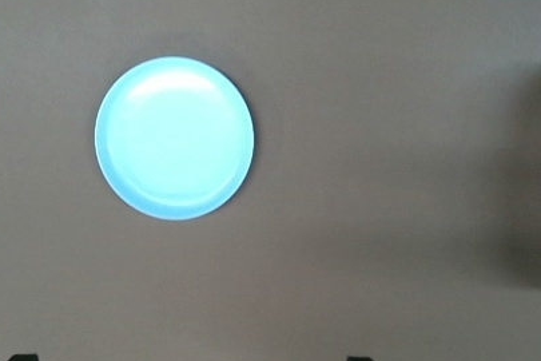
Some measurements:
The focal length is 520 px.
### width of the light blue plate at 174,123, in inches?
7.2

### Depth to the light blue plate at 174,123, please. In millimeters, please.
603

